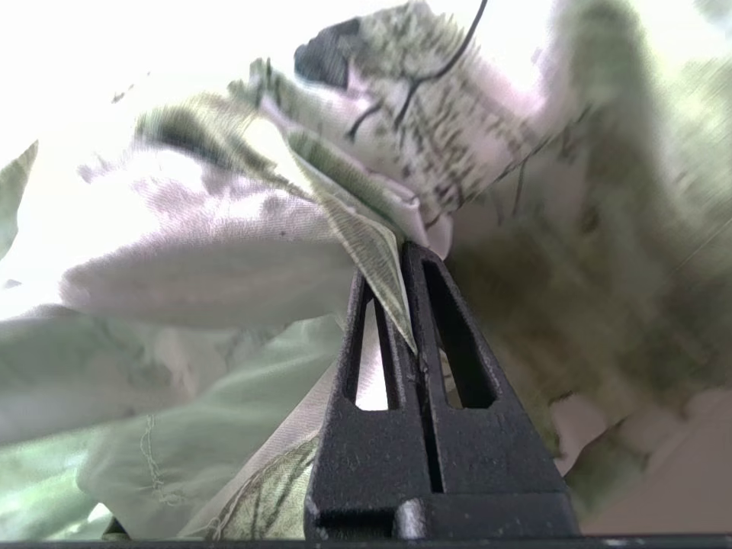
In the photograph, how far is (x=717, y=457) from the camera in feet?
0.486

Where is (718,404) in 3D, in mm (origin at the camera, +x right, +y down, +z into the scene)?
(105, 39, 145)

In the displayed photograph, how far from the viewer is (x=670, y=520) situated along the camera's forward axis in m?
0.156

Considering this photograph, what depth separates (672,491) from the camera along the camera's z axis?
0.513 feet

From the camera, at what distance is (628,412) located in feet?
0.513

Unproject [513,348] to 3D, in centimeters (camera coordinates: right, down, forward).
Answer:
(5.0, 2.5, 16.6)

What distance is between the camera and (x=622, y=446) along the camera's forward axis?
0.161m

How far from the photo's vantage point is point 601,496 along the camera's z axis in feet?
0.546

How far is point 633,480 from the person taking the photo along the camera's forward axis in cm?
16.2

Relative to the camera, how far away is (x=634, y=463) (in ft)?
0.528

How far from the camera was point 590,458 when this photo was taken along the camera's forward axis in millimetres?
166
